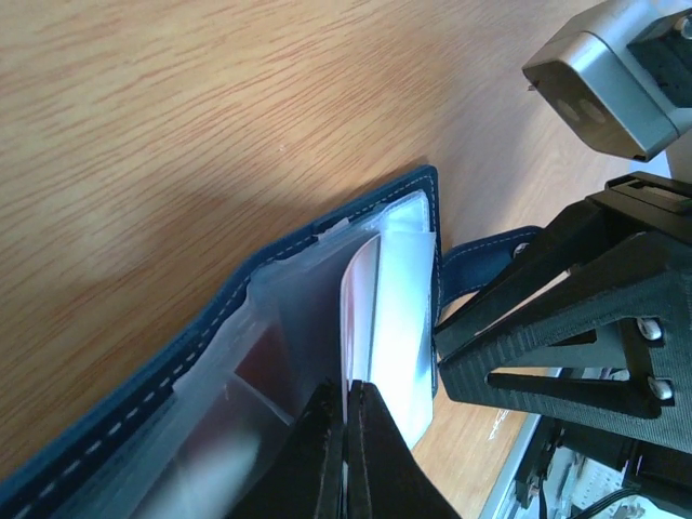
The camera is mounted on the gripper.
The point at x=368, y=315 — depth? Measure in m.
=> about 0.125 m
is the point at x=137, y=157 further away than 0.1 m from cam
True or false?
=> false
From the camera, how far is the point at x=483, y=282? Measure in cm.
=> about 16.8 cm
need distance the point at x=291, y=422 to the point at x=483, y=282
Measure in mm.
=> about 96 mm
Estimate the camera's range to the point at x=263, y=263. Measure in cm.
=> about 9.5 cm
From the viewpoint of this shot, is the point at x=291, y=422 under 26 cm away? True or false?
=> true
